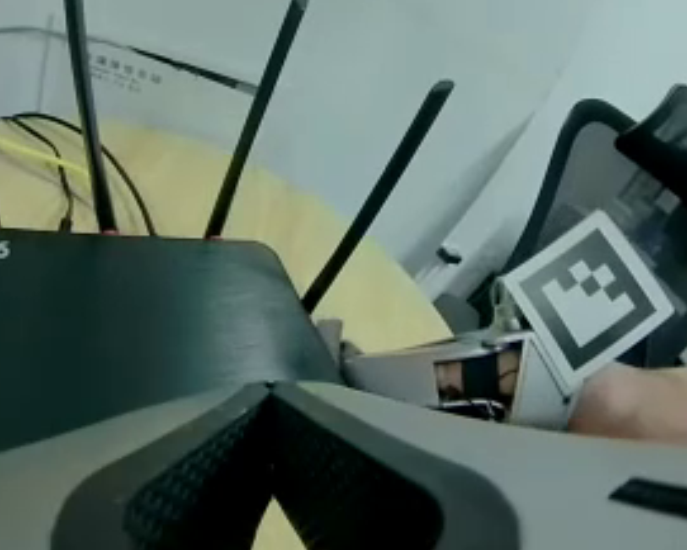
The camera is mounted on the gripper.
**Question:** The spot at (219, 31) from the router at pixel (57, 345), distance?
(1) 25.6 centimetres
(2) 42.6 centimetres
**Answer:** 2

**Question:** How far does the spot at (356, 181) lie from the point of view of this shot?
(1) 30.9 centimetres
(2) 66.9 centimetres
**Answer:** 2

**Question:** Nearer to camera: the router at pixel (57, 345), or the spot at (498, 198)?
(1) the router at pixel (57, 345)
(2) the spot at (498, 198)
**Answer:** 1

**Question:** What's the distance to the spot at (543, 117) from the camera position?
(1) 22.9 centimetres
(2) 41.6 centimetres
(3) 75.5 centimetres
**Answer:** 3

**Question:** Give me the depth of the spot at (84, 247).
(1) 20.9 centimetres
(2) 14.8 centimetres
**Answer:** 1

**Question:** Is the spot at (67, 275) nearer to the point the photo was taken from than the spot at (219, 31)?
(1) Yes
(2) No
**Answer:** 1

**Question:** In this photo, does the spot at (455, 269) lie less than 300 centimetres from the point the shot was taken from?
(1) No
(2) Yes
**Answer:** 2

